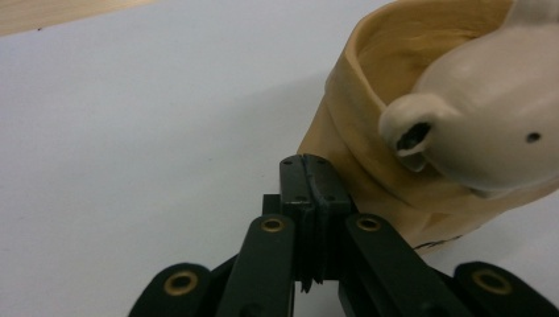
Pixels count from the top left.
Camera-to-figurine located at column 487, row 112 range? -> 0.053 m
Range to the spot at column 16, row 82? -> 0.173 m
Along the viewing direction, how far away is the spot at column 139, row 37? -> 0.198 m
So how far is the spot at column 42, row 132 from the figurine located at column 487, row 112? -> 0.196 m
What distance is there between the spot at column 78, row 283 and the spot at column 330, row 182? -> 0.113 m
